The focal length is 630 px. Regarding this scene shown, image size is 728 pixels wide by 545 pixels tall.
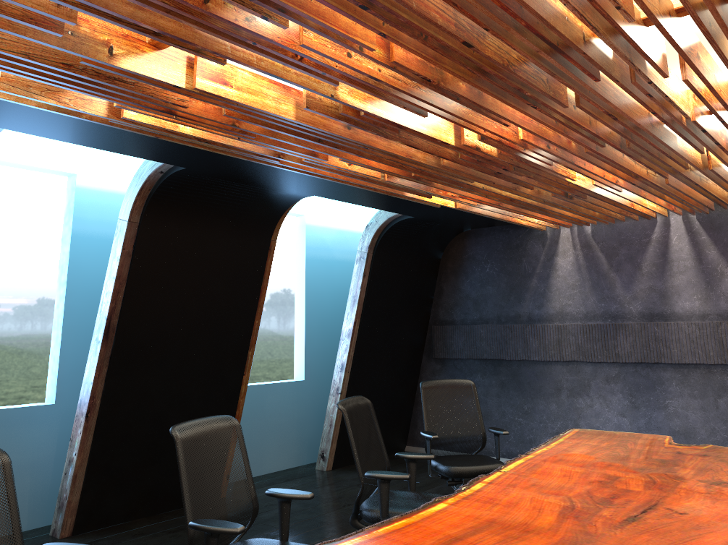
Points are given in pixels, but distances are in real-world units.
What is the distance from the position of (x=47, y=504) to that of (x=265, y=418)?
8.74ft

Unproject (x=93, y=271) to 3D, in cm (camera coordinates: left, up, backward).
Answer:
(275, 2, -653)

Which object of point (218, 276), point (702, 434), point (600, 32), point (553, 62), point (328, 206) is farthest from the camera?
point (328, 206)

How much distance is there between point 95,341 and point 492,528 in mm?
3981

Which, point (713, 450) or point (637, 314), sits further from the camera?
point (637, 314)

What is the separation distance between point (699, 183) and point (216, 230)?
447 cm

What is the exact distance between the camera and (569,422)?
8048 millimetres

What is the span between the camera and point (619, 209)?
701 cm

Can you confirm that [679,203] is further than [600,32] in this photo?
Yes

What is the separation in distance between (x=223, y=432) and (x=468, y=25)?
2.60 m

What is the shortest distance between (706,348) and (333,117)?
17.9ft

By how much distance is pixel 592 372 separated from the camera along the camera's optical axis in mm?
7886

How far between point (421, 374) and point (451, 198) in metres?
4.04

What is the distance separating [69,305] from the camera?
633 centimetres

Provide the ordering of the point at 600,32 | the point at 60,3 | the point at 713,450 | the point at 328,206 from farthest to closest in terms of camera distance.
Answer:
the point at 328,206, the point at 713,450, the point at 600,32, the point at 60,3

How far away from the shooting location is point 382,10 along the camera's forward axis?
241cm

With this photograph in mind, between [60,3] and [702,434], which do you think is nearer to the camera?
[60,3]

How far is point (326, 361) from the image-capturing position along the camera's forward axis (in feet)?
29.9

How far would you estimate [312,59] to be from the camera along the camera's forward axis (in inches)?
111

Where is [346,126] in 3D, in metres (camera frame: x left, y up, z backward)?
(0.12, 0.95, -4.03)

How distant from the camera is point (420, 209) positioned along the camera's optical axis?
23.9 ft

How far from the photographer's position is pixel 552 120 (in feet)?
12.6

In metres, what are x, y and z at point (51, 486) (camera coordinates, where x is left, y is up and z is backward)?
(2.87, -1.94, -6.19)
